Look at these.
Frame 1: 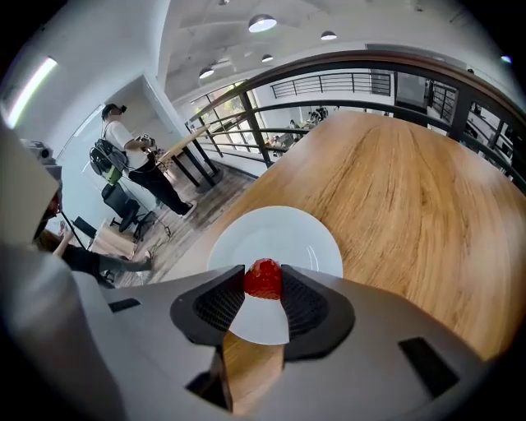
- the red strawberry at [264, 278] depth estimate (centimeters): 9.2
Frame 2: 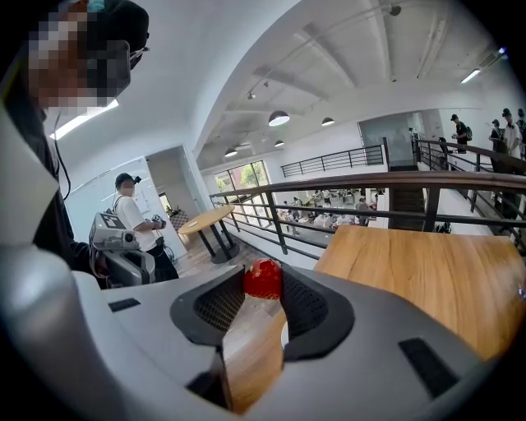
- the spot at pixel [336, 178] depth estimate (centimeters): 60.4
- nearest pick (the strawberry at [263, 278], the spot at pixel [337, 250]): strawberry at [263, 278]
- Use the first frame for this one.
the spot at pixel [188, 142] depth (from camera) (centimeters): 122.9
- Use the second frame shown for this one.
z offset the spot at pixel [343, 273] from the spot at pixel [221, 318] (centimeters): 31.4
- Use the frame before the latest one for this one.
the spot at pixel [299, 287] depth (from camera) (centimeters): 7.0
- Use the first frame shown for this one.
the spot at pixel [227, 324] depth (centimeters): 6.9
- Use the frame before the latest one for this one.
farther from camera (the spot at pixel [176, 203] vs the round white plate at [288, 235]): spot at pixel [176, 203]
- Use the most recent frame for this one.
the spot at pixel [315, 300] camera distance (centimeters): 6.7
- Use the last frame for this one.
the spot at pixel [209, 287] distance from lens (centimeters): 7.2
